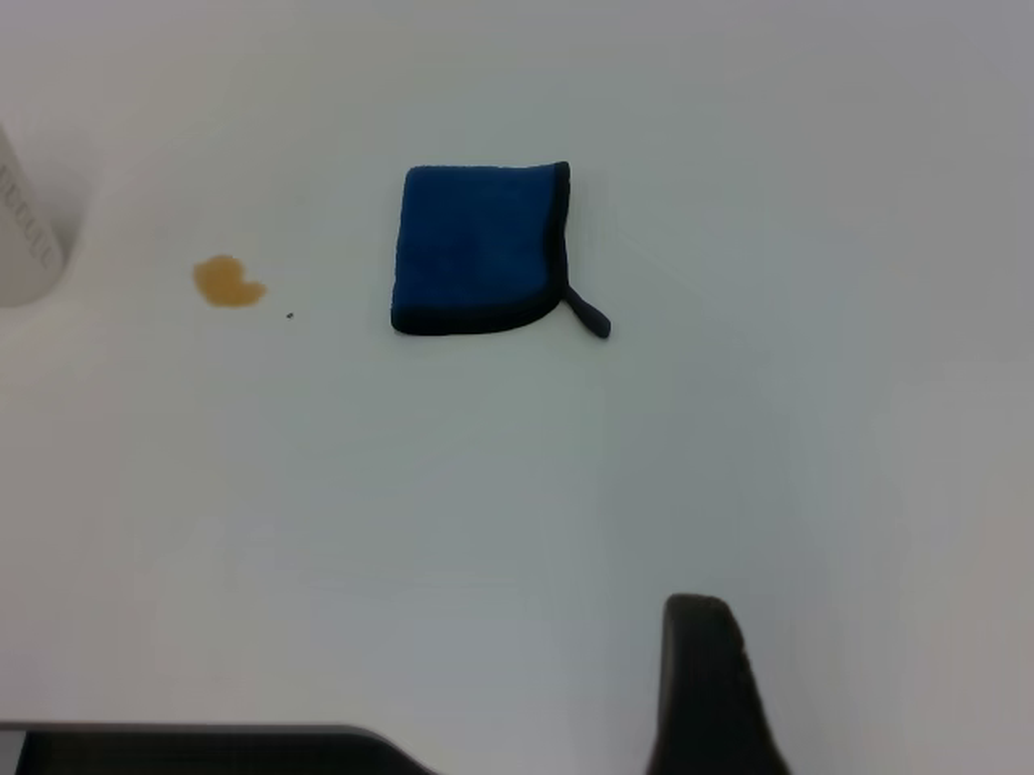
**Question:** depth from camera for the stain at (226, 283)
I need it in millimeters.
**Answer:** 618

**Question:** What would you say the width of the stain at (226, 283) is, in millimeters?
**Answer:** 33

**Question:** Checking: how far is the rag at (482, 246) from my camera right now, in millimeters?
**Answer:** 602

